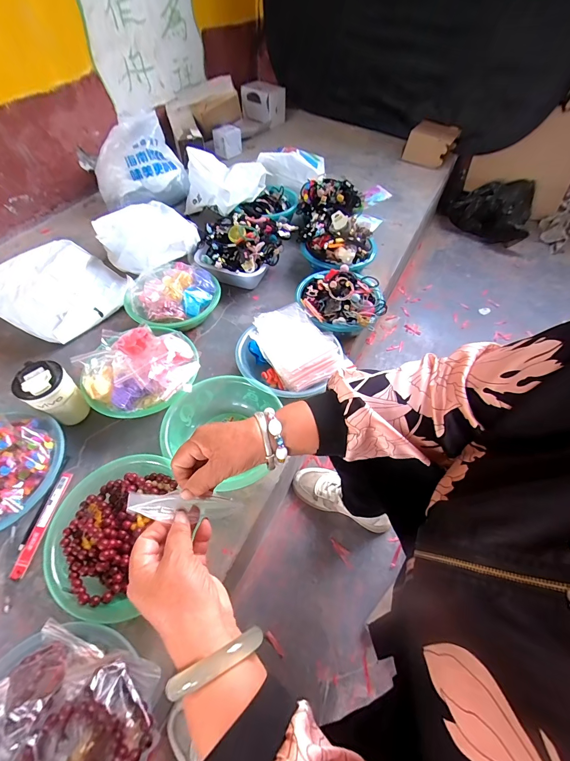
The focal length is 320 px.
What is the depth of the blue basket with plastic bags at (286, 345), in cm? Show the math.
Opposite edges: (250, 327), (324, 390)
Physical span ~ 22.8 cm
Span in pixels = sqrt((324 - 250)**2 + (390 - 327)**2) = 97 px
Depth = focal length * physical span / span in pixels = 320 * 22.8 / 97 = 75.2 cm
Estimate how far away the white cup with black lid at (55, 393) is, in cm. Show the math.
Opposite edges: (18, 371), (90, 412)
Physical span ~ 16.5 cm
Span in pixels = sqrt((90 - 18)**2 + (412 - 371)**2) = 83 px
Depth = focal length * physical span / span in pixels = 320 * 16.5 / 83 = 63.6 cm
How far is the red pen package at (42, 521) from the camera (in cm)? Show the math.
Opposite edges: (66, 472), (13, 581)
Physical span ~ 21.6 cm
Span in pixels = sqrt((66 - 13)**2 + (581 - 472)**2) = 121 px
Depth = focal length * physical span / span in pixels = 320 * 21.6 / 121 = 57.1 cm
